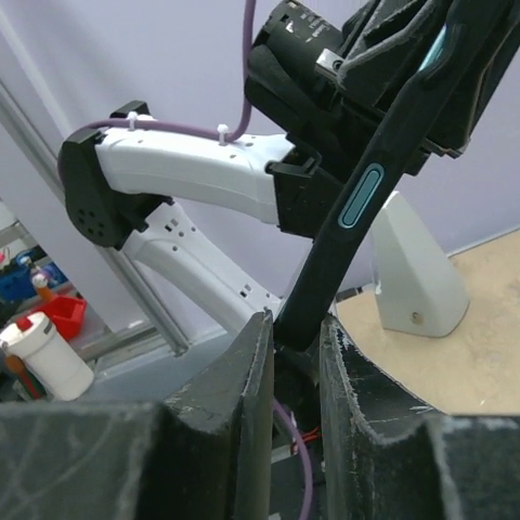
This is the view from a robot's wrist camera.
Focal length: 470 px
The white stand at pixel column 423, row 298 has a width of 0.104m.
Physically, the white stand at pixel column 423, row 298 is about 0.165m in length.
